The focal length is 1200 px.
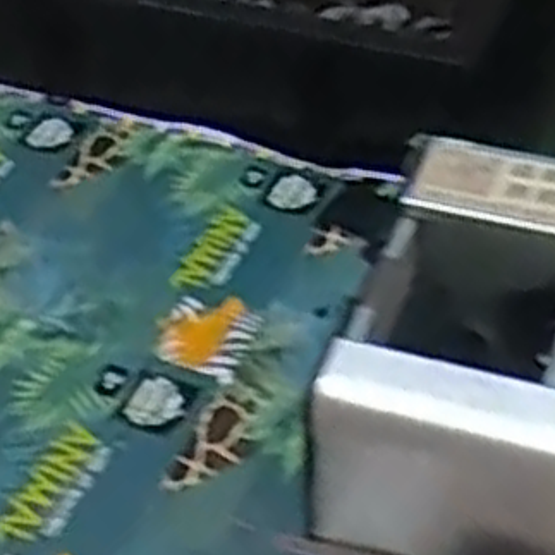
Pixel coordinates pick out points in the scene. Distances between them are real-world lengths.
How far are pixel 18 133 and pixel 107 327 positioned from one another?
16.0cm

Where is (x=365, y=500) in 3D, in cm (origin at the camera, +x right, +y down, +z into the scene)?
(2.6, 6.6, 35.5)

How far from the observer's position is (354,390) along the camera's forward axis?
0.311m

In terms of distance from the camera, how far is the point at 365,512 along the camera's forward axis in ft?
1.163

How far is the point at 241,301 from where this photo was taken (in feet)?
1.773

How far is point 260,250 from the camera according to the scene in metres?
0.564

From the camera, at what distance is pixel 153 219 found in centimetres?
58.5

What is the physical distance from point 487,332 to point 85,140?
313 millimetres

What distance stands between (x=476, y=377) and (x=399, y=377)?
0.067ft

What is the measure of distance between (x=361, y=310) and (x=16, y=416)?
8.46 inches

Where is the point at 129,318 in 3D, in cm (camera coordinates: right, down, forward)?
(-6.6, 1.8, 53.7)

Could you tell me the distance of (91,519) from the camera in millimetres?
463

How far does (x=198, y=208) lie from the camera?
590 mm

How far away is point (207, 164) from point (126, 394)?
0.505 ft

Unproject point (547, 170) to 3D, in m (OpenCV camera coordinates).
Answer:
(0.084, -0.033, 0.370)

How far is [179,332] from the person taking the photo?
1.730 ft

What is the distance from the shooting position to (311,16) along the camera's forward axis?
2.048 feet

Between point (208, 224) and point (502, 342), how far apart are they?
0.736 feet
